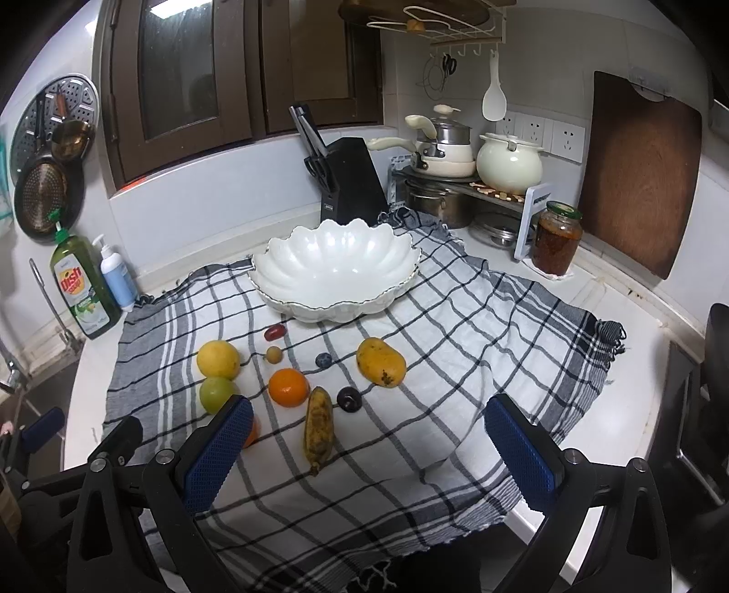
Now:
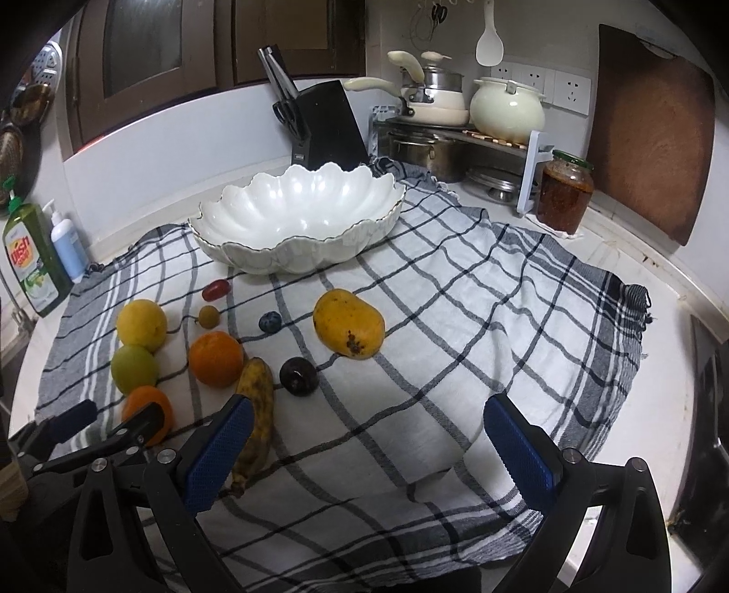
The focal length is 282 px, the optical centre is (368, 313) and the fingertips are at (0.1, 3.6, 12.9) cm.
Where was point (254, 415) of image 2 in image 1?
[322, 424]
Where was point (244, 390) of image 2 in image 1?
[315, 409]
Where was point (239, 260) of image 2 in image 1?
[298, 314]
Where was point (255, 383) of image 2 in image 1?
[322, 404]
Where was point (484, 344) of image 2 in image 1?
[475, 376]
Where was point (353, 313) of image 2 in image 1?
[386, 357]
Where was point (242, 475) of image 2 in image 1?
[317, 462]
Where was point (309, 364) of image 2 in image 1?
[356, 391]
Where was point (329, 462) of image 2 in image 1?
[370, 454]
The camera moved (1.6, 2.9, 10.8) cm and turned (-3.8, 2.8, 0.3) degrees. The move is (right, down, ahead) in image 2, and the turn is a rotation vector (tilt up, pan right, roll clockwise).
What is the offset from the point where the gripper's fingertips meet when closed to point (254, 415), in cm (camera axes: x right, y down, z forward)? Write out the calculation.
Match in image 1: (322, 424)
Lens distortion: too large to triangulate
Depth by eye ≈ 16.3 cm
Right of the camera ≈ -7.3 cm
Down from the camera ≈ 6.6 cm
From the fingertips = (right, down, depth) − fingertips = (-7.3, 6.6, 16.3) − (0.1, 3.6, 12.9) = (-7.4, 3.0, 3.4) cm
Between the fingers? no
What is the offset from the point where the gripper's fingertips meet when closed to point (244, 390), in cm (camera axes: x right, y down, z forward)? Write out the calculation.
Match in image 1: (315, 409)
Lens distortion: too large to triangulate
Depth by eye ≈ 17.4 cm
Right of the camera ≈ -8.4 cm
Down from the camera ≈ 5.2 cm
From the fingertips = (right, down, depth) − fingertips = (-8.4, 5.2, 17.4) − (0.1, 3.6, 12.9) = (-8.5, 1.6, 4.5) cm
Between the fingers? no
